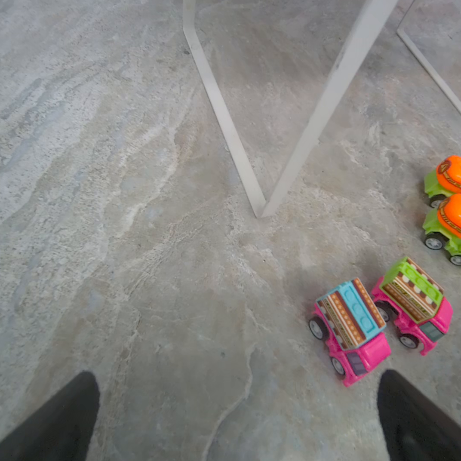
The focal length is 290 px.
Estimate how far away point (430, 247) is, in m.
0.233
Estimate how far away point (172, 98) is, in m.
0.244
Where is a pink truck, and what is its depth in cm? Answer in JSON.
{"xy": [410, 298], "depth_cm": 17.3}
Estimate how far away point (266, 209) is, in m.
0.196
